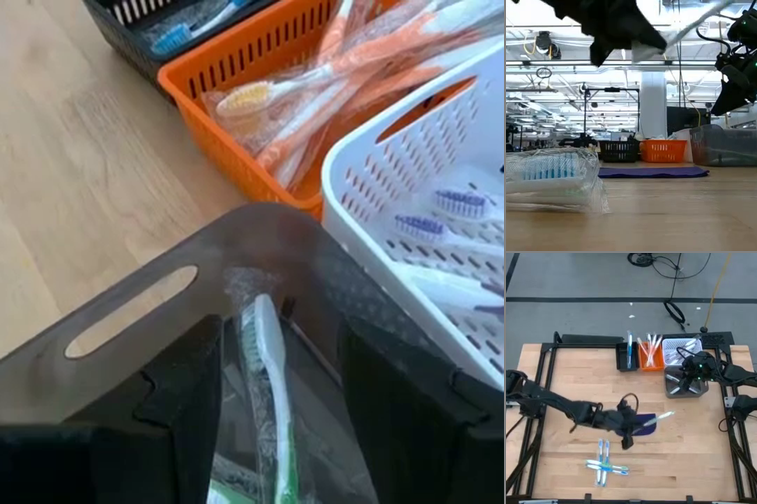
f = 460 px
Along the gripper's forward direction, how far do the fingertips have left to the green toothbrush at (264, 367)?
approx. 6.8cm
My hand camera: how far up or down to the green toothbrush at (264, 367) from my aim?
down by 5.7cm
